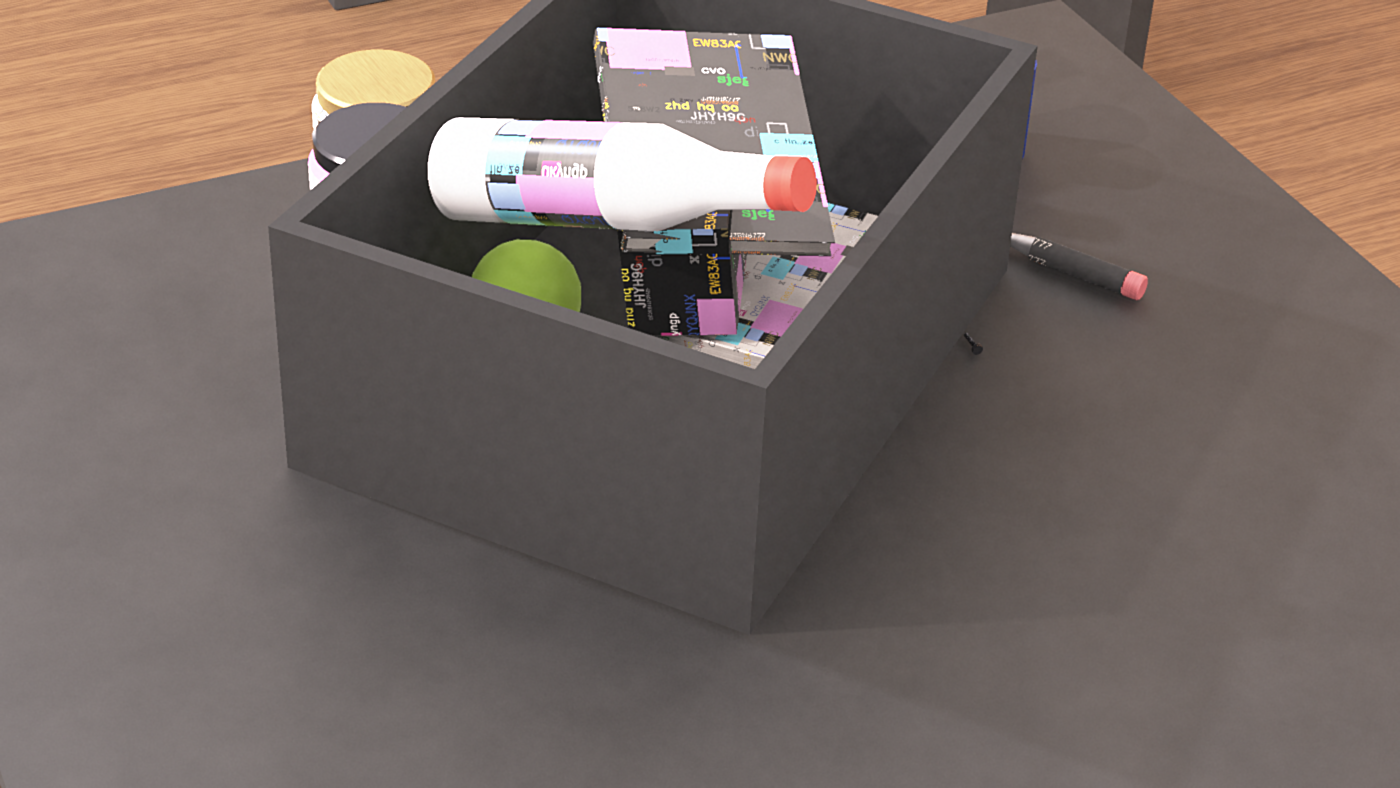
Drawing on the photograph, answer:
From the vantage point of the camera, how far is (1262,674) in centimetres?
136.4

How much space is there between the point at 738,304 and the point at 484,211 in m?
0.160

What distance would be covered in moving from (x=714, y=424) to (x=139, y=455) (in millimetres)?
381

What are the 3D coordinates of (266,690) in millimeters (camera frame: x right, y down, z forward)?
(-229, 157, 1325)

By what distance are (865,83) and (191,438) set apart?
48.4 centimetres

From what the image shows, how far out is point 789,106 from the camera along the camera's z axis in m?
1.521

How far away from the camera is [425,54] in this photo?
10.849 ft

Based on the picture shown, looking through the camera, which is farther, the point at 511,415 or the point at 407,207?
the point at 407,207

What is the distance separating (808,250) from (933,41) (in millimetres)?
202

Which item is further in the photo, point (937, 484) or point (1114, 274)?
point (1114, 274)

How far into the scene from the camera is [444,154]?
144.7cm

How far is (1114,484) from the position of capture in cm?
148.8

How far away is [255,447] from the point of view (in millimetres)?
1485

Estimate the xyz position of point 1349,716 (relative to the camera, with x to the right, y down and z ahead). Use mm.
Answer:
(347, 172, 1340)

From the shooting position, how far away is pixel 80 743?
4.231ft

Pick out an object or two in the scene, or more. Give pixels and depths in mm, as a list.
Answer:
- marker [1081, 265]: 1646 mm

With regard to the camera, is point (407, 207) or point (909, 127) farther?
point (909, 127)

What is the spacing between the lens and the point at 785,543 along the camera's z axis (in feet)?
4.539
